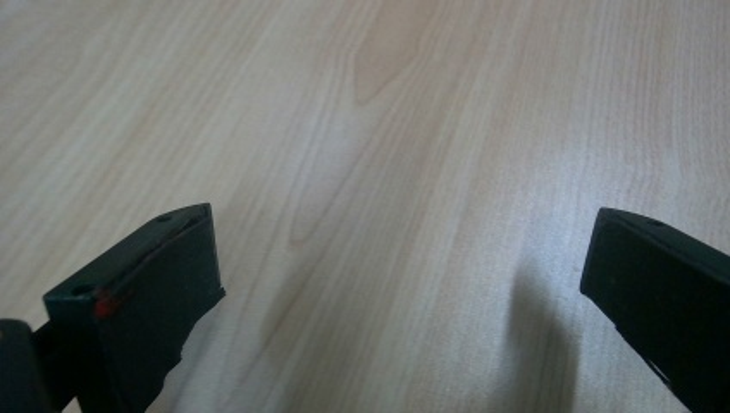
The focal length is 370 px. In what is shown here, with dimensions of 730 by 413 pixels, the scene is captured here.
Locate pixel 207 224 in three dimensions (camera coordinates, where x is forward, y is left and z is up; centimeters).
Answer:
(8.5, 3.6, -0.4)

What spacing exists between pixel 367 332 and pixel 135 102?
0.130m

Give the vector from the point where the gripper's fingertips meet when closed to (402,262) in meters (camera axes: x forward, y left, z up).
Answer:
(0.002, -0.001, -0.011)

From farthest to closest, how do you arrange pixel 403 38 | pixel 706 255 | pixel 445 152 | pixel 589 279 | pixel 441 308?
pixel 403 38 → pixel 445 152 → pixel 441 308 → pixel 589 279 → pixel 706 255

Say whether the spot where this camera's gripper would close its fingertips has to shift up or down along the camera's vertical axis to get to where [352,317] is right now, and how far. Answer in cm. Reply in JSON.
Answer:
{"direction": "down", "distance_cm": 2.6}

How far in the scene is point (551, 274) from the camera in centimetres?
11.1

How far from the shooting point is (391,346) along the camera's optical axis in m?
0.105

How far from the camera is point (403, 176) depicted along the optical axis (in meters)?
0.127

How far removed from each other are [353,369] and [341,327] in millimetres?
12

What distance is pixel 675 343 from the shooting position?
0.065 meters

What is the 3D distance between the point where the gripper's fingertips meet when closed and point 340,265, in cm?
2.2

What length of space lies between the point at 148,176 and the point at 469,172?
114 mm

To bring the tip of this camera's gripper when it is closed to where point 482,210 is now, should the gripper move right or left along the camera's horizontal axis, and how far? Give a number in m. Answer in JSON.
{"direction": "right", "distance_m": 0.028}

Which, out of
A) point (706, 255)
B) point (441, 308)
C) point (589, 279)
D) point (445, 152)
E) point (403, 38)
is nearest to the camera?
point (706, 255)

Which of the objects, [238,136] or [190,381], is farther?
[238,136]

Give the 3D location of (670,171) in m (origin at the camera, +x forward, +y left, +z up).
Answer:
(0.122, -0.102, 0.012)

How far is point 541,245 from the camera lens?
0.115 metres

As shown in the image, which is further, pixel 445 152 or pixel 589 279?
pixel 445 152

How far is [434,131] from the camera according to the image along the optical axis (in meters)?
0.134

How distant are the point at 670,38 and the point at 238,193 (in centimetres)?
17.7

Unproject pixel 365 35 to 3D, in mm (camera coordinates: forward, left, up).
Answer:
(157, -1, 72)

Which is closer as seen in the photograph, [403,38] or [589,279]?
[589,279]

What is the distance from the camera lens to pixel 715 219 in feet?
0.377

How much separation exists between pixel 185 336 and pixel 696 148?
0.540ft

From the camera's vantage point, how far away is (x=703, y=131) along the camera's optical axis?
0.420ft

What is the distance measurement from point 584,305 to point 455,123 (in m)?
0.072

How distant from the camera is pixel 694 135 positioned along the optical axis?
0.128m
